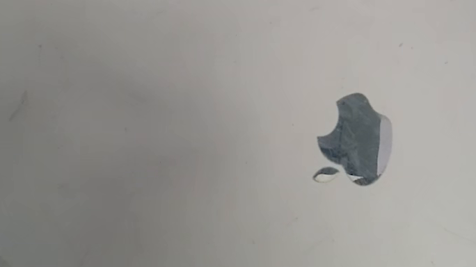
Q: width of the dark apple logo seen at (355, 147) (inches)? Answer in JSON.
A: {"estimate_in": 1.0}
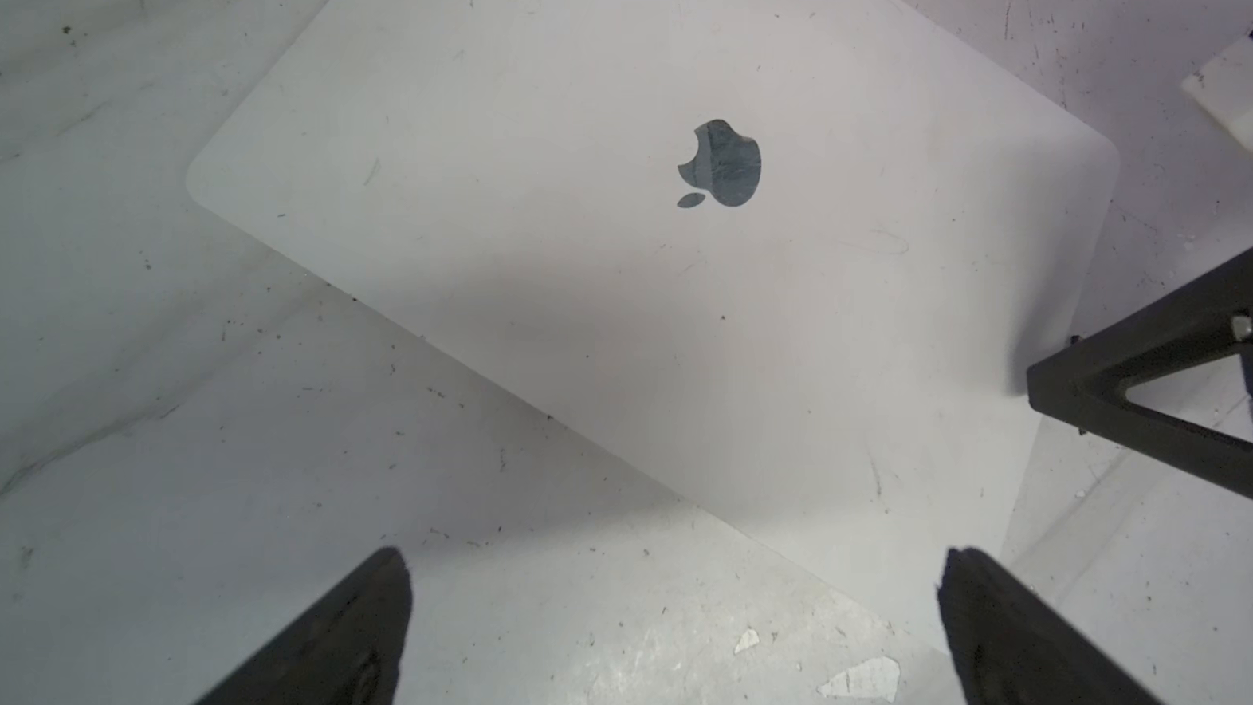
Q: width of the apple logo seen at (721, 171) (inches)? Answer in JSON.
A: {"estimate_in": 1.0}
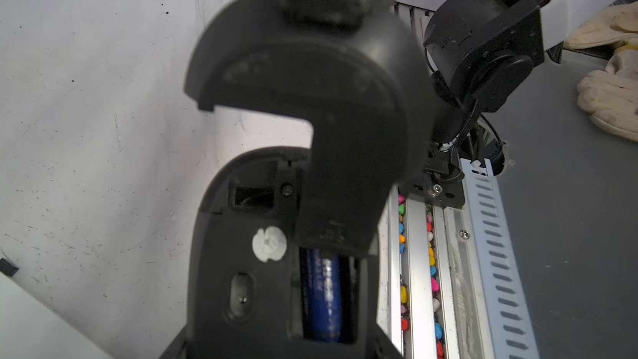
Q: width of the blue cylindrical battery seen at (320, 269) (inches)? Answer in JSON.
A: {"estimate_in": 0.4}
